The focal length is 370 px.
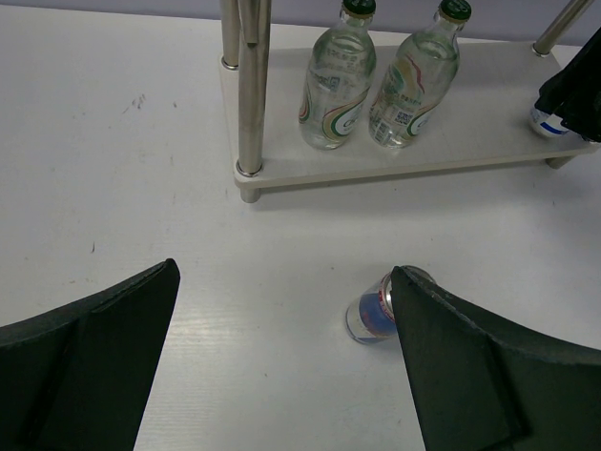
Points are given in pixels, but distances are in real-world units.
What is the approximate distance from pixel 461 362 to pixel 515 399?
21mm

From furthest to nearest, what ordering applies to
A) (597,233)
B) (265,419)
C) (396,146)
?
(597,233), (396,146), (265,419)

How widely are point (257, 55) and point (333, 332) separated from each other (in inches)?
11.60

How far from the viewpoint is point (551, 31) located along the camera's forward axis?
536 mm

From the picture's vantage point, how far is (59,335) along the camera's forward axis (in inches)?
3.05

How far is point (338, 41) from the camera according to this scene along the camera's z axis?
12.81 inches

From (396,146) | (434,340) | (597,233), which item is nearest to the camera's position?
(434,340)

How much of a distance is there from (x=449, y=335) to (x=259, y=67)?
24.9 cm

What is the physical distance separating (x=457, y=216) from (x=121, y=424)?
0.48 metres

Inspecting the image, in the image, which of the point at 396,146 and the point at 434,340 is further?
the point at 396,146

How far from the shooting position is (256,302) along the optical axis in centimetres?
42.3

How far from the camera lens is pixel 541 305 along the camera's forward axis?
46.6 cm

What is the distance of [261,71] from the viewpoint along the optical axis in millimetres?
287

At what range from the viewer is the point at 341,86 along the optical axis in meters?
0.35

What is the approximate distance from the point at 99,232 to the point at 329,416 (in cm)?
33.0

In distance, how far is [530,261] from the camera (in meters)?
0.49

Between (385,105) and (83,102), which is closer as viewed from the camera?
(385,105)

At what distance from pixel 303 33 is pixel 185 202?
0.35 meters

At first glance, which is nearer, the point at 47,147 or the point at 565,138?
the point at 47,147

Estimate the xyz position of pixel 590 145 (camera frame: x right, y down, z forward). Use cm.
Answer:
(39.2, -10.8, 50.2)

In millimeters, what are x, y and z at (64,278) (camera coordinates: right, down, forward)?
(-261, 59, 406)

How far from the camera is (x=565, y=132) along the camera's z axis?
0.47 meters

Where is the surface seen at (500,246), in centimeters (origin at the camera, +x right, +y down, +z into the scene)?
(26.5, 2.8, 49.3)
